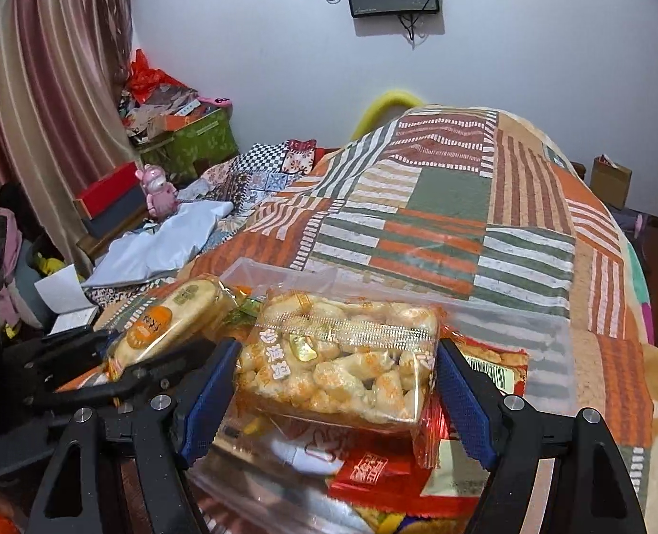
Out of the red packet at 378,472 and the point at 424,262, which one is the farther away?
The point at 424,262.

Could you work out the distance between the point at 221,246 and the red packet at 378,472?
0.377 m.

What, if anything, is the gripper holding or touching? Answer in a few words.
A clear packet of puffy, pale golden snacks

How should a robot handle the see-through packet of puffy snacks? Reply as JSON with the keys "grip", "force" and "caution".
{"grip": "hold it by two opposite sides", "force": "gentle", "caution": "squeezing hard could crush the snacks or burst the wrapper"}

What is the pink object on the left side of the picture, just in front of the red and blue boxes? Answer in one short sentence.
It is a pink toy animal.

